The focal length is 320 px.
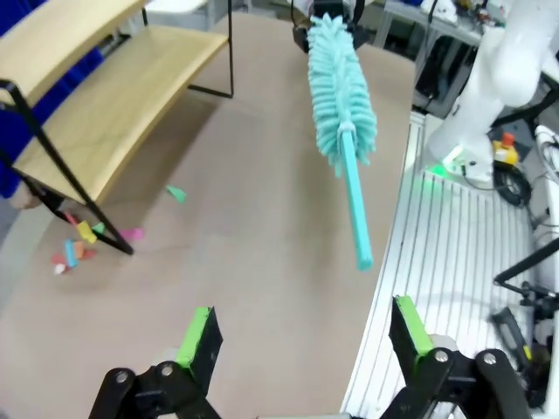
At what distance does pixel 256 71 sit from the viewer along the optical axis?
2.367ft

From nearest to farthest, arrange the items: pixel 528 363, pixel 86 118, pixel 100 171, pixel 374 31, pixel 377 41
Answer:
pixel 100 171
pixel 86 118
pixel 528 363
pixel 377 41
pixel 374 31

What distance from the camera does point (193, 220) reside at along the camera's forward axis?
52.1 centimetres

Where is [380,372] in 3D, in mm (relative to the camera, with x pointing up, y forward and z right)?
(-312, 554, 194)

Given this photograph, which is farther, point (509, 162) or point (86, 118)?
point (509, 162)

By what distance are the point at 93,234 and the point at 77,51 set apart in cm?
35.0

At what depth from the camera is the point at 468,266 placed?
2.236 ft

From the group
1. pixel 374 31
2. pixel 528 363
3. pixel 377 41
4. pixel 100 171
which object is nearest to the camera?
pixel 100 171

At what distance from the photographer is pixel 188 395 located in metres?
0.083

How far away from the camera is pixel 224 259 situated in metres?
0.495

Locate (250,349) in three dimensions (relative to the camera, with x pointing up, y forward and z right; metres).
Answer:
(-0.197, 0.432, -0.047)

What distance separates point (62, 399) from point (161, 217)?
0.361 meters

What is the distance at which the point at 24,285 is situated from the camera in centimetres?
42.7

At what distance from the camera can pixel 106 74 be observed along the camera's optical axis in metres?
0.458

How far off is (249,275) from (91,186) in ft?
0.880

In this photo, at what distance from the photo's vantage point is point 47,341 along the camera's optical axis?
391 mm

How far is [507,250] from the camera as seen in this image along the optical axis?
71.5 cm

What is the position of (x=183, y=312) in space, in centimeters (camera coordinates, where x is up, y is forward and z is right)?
(-14.7, 44.8, -14.8)

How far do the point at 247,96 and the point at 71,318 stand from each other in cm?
57.1

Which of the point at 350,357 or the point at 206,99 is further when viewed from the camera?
the point at 206,99

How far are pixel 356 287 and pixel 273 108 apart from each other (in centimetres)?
41.0

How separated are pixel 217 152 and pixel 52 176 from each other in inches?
12.34

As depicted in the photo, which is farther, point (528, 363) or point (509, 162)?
point (509, 162)
